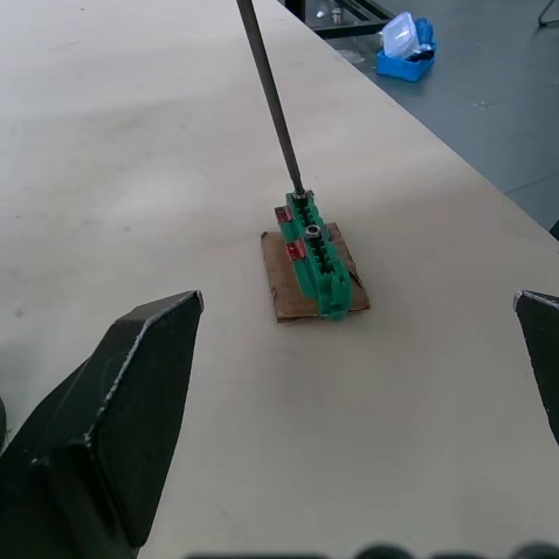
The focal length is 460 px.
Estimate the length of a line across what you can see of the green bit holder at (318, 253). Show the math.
True size ≈ 1.4 cm
Endpoints: (293, 265), (333, 247)
Apparent size = √((333 - 293)² + (265 - 247)²) = 44 px
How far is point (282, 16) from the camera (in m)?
0.320
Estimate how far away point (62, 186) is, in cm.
18.6
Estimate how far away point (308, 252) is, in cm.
13.7
